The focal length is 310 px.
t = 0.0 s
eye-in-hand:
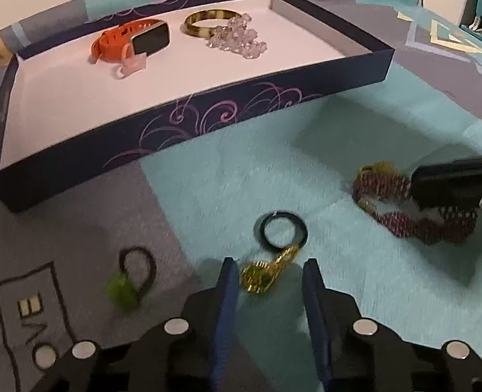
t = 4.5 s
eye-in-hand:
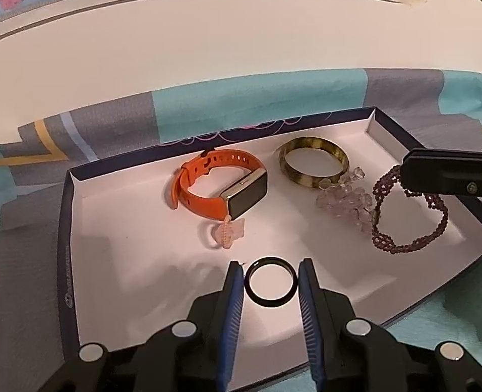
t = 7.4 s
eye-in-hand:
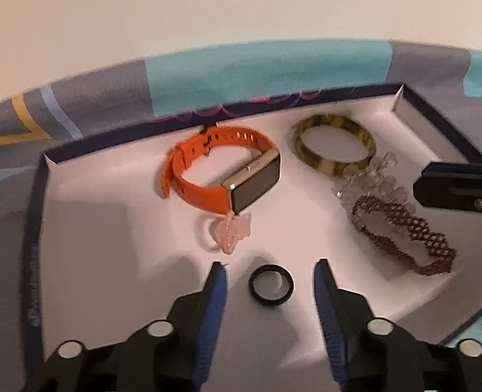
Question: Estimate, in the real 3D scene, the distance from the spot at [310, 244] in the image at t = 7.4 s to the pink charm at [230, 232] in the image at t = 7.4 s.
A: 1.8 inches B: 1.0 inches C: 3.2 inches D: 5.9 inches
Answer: A

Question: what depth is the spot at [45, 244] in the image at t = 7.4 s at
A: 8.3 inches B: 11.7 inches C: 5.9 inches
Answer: C

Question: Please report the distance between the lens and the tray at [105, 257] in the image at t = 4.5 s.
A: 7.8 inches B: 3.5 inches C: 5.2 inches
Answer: A

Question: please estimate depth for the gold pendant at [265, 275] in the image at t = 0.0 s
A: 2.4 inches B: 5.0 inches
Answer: B

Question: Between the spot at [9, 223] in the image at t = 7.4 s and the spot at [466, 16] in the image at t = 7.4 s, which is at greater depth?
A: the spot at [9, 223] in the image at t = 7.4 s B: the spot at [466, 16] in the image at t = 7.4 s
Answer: B

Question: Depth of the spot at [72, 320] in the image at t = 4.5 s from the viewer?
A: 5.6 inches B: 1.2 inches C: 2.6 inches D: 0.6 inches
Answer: A

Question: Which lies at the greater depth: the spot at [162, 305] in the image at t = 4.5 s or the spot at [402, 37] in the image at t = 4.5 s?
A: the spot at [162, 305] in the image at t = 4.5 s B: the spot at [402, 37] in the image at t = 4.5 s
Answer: B

